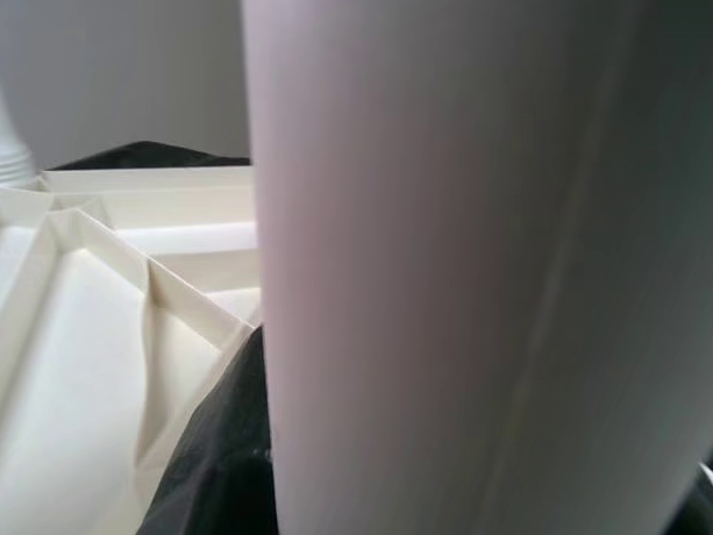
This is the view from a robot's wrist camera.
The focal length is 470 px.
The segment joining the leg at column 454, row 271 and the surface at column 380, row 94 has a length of 21 millimeters.
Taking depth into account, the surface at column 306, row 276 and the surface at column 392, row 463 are 28 millimeters apart.
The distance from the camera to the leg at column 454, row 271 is 53 millimeters.
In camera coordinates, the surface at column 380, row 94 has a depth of 50 millimeters.
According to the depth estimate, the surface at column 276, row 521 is 67 millimeters from the camera.
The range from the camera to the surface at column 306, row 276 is 62 millimeters.
